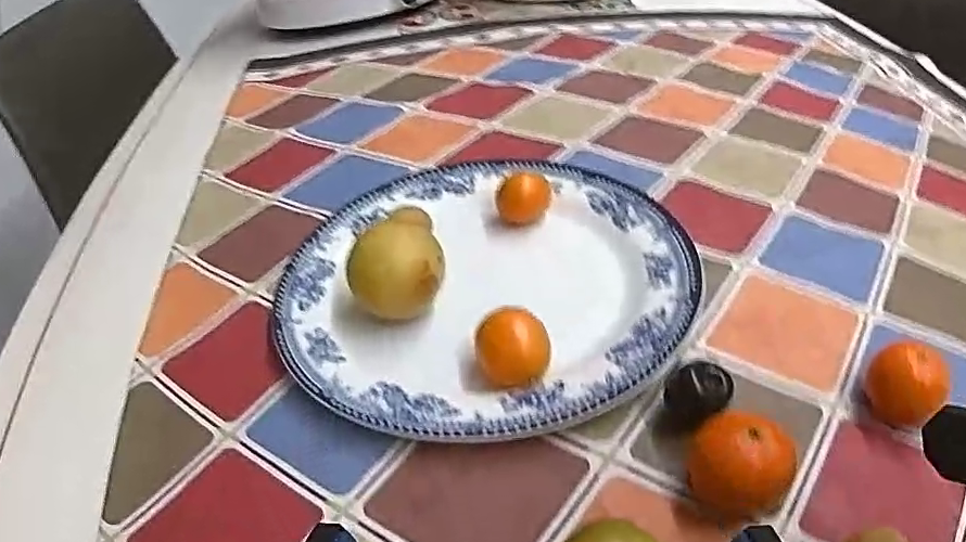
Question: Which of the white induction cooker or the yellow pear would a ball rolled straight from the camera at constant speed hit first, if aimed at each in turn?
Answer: the yellow pear

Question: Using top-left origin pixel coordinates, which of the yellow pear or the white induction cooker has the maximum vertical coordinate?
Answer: the yellow pear

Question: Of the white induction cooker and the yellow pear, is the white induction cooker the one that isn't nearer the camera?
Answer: yes

